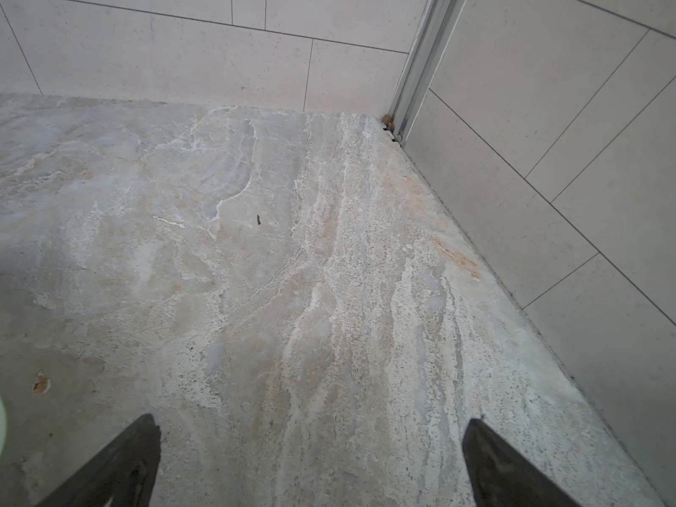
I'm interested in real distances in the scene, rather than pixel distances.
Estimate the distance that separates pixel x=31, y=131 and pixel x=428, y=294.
~382 millimeters
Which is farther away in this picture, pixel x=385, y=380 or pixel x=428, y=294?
pixel x=428, y=294
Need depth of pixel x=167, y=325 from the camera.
~173 millimeters
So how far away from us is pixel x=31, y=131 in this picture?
~248 millimeters
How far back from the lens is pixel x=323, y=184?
~300 millimeters
